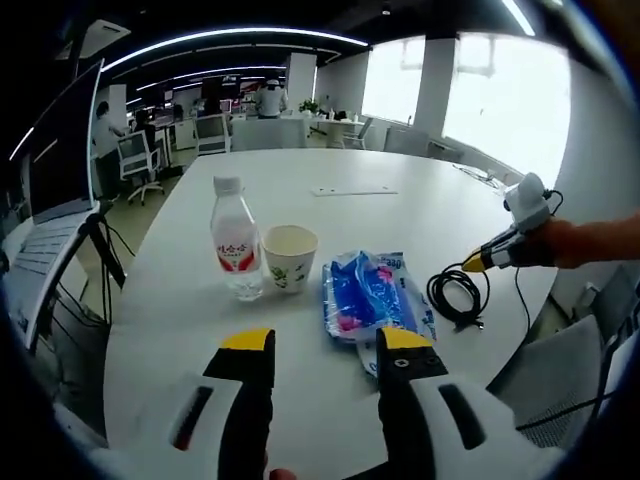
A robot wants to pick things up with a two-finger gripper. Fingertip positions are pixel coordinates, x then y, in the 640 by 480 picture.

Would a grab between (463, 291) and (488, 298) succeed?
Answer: No

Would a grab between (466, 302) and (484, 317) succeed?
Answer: Yes

